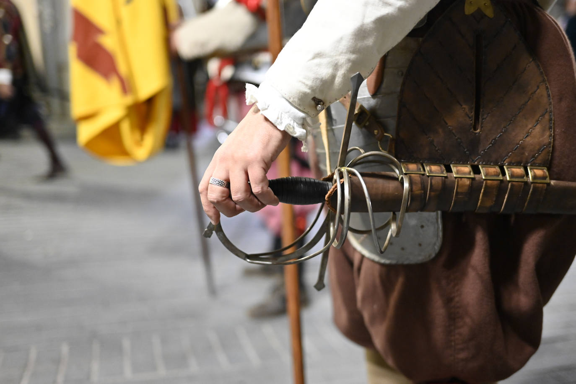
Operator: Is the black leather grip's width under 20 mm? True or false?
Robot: False
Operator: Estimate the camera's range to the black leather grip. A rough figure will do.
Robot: 987 mm
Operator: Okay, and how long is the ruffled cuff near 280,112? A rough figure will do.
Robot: 104 mm
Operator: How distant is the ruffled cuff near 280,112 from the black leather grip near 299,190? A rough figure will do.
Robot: 107 mm
